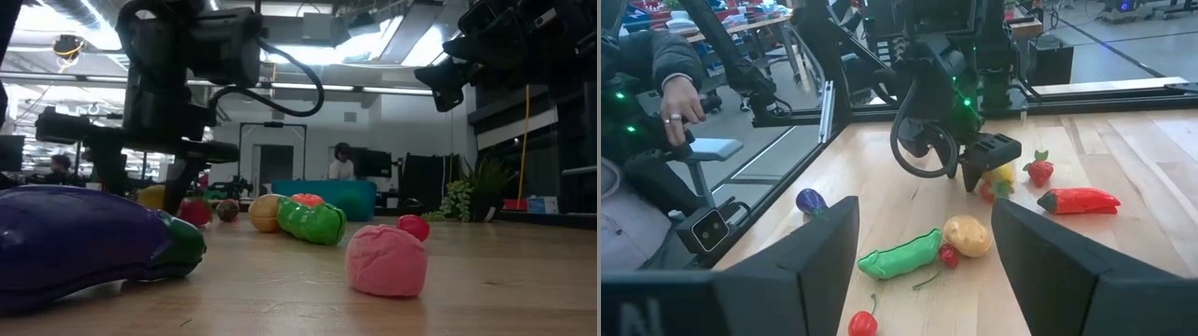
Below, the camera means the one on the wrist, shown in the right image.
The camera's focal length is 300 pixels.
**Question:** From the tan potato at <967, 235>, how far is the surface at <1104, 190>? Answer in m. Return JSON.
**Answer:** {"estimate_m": 0.217}

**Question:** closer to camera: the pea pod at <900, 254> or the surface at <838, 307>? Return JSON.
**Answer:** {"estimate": "surface at <838, 307>"}

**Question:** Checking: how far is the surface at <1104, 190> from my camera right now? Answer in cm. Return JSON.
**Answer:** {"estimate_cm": 39.5}

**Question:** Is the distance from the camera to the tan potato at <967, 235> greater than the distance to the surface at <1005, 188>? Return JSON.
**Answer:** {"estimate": false}

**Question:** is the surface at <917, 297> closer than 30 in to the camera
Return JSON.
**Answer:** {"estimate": true}

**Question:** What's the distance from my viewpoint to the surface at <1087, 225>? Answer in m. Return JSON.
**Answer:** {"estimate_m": 0.347}

